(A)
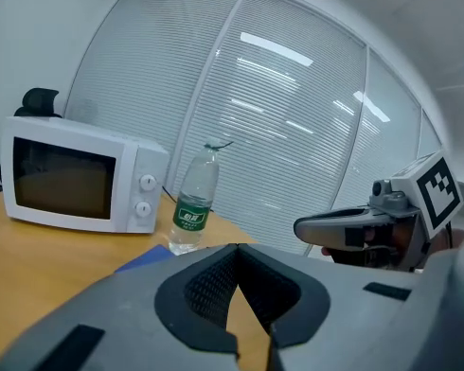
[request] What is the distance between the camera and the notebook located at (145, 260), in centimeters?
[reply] 30.3 cm
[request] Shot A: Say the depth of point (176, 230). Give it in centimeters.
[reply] 35.0 cm
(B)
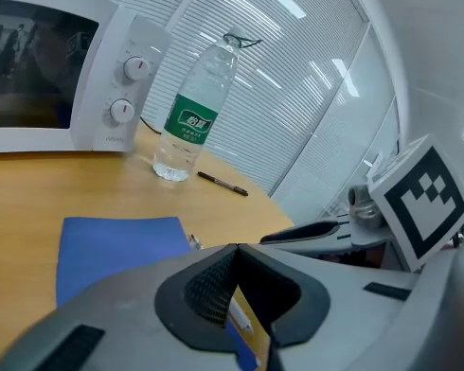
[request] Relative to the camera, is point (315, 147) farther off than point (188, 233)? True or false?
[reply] True
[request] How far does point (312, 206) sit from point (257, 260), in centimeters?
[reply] 168.7 cm
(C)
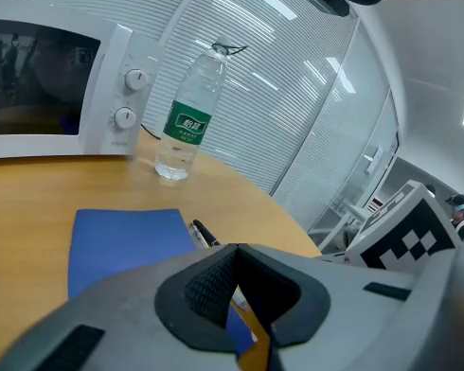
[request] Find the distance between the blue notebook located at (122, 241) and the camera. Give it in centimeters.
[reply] 14.2 cm
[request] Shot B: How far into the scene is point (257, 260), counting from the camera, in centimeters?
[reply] 8.1 cm
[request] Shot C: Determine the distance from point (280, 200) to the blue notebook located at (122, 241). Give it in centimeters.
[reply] 126.9 cm
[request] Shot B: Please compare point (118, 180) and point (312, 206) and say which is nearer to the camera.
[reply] Point (118, 180)
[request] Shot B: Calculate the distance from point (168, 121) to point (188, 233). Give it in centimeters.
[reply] 19.6 cm
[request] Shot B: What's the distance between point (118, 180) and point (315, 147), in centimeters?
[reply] 124.0 cm
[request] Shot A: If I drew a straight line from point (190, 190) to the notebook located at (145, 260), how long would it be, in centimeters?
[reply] 21.1 cm
